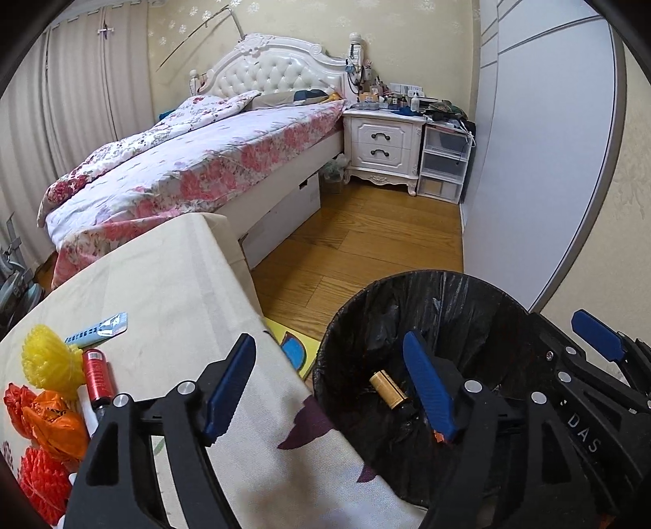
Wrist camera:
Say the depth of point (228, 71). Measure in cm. 166.1 centimetres
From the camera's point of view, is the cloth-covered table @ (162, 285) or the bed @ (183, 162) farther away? the bed
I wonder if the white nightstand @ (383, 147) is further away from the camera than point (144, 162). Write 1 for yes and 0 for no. 1
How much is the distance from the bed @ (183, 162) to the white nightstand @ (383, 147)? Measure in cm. 126.6 centimetres
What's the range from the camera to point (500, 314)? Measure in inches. 10.2 inches
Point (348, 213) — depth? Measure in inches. 57.4 inches
